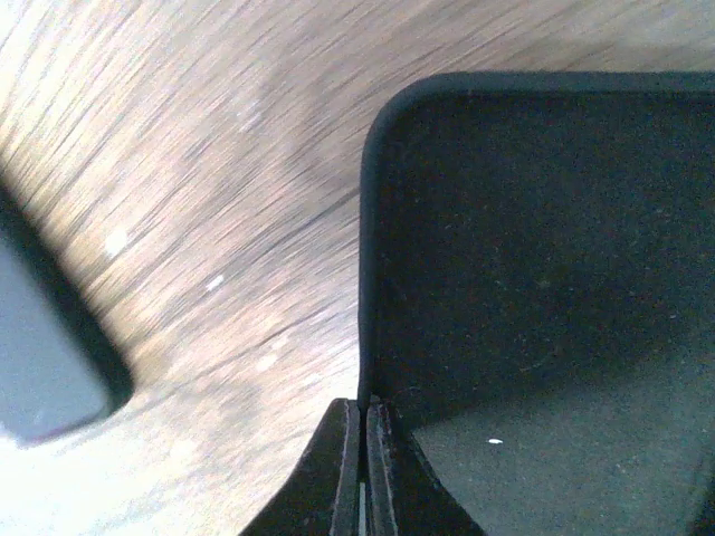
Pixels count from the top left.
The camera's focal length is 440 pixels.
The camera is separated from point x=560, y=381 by 4 inches.
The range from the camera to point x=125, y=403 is 6 inches.
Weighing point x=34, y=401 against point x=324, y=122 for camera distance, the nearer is point x=324, y=122.
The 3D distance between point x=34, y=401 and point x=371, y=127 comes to 6 inches.
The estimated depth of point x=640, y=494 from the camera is 4 inches.
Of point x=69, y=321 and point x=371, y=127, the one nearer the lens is point x=371, y=127.
